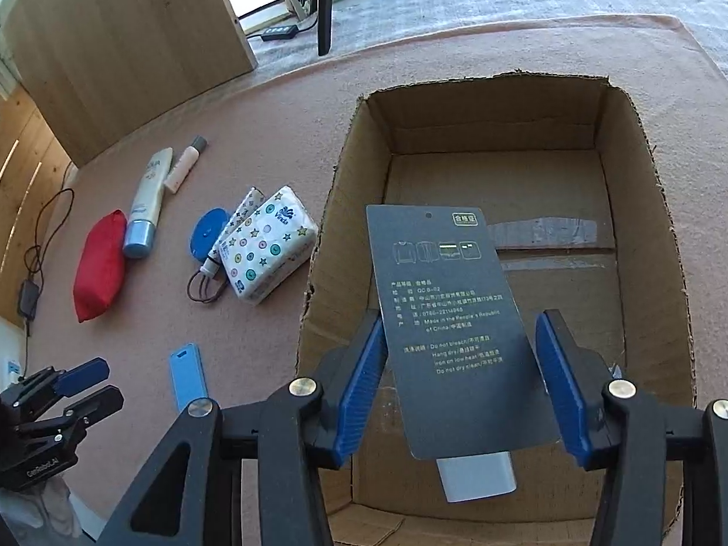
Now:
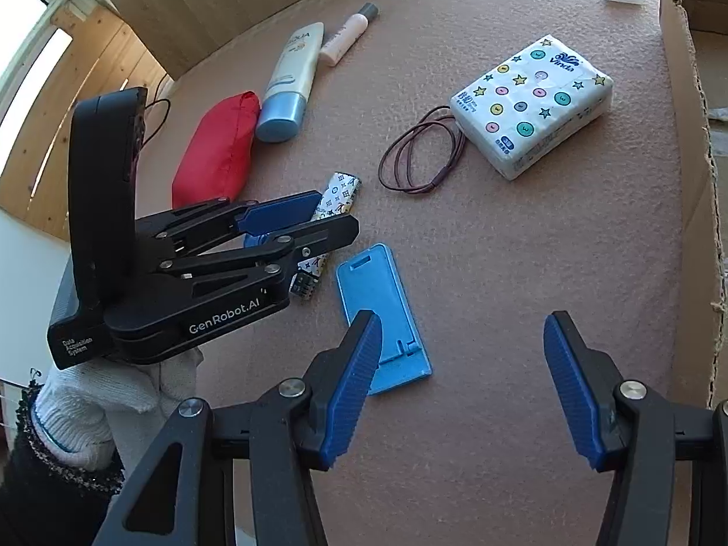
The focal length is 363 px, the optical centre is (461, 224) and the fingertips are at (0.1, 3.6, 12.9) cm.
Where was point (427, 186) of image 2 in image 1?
[212, 304]
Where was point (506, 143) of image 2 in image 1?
[240, 285]
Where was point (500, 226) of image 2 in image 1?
[249, 339]
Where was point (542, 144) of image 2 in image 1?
[267, 282]
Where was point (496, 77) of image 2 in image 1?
[242, 229]
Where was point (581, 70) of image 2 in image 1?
[292, 222]
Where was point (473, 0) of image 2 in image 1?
[266, 135]
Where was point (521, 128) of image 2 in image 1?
[248, 274]
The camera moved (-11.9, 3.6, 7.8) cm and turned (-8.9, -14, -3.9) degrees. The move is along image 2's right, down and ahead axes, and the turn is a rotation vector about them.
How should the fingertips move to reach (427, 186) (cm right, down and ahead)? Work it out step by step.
Match in image 1: (212, 304)
Lens distortion: too large to triangulate
Estimated depth ≈ 20.4 cm
Right of the camera = (x - centre x) * depth / focal length = (427 - 461) * 20.4 / 363 = -1.9 cm
Down from the camera = (y - centre y) * depth / focal length = (186 - 224) * 20.4 / 363 = -2.1 cm
From the fingertips = (right, down, depth) - fingertips = (-1.9, -2.1, 20.4) - (0.1, 3.6, 12.9) = (-2.0, -5.7, 7.5) cm
Between the fingers? no
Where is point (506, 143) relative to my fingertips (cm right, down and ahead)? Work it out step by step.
Match in image 1: (240, 285)
Lens distortion: too large to triangulate
Estimated depth ≈ 16.8 cm
Right of the camera ≈ 2.1 cm
Down from the camera ≈ -3.9 cm
From the fingertips = (right, down, depth) - fingertips = (2.1, -3.9, 16.8) - (0.1, 3.6, 12.9) = (2.0, -7.5, 3.9) cm
Between the fingers? no
